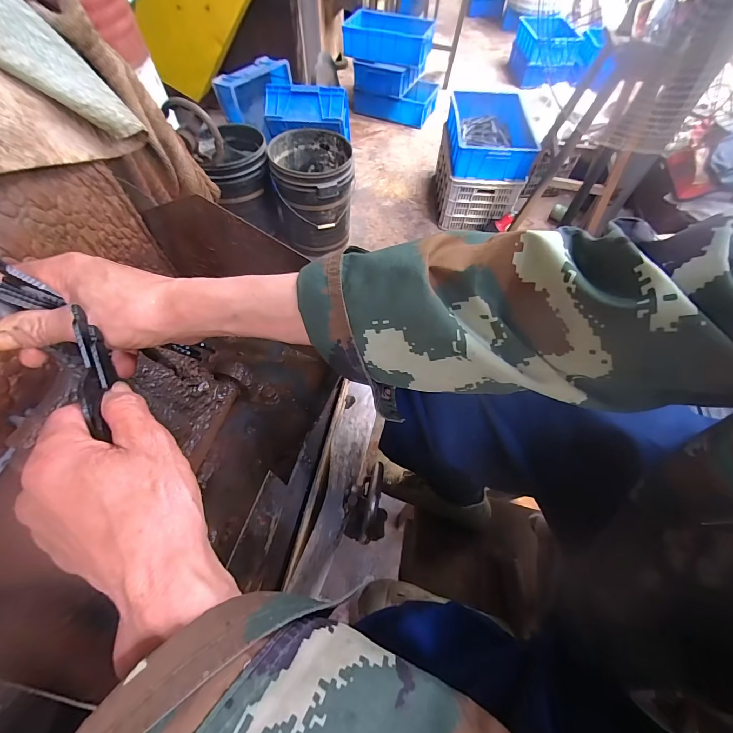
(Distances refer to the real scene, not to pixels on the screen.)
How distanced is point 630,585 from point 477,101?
2.150 m

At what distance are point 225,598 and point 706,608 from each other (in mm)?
308

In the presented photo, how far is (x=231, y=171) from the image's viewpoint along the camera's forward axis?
1.429 meters

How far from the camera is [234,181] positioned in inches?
57.32

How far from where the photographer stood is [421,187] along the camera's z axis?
210.8cm

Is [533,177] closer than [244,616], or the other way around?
[244,616]

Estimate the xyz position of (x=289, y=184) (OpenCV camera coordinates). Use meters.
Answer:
(-0.319, -0.755, 1.408)

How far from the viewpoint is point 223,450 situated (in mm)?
483

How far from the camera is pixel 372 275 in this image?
0.707ft

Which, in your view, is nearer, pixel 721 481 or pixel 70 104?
pixel 721 481

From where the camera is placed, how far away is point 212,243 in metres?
0.427

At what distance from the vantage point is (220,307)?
0.233 m

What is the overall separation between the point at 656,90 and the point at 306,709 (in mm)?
1449

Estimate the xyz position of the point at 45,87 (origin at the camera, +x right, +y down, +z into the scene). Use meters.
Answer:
(-0.292, -0.254, 0.309)

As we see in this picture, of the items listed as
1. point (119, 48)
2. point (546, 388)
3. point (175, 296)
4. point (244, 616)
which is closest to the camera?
point (244, 616)

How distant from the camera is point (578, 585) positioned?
28.2 centimetres

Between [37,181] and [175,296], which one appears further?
[37,181]

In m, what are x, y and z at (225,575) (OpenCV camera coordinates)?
(-0.073, 0.108, 0.176)

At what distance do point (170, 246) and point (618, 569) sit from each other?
0.593 meters

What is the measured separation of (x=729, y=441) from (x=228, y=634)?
0.849 ft

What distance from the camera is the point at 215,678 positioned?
0.133m

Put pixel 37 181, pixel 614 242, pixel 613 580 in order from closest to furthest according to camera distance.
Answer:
pixel 614 242, pixel 613 580, pixel 37 181

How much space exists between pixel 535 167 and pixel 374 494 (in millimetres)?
2172
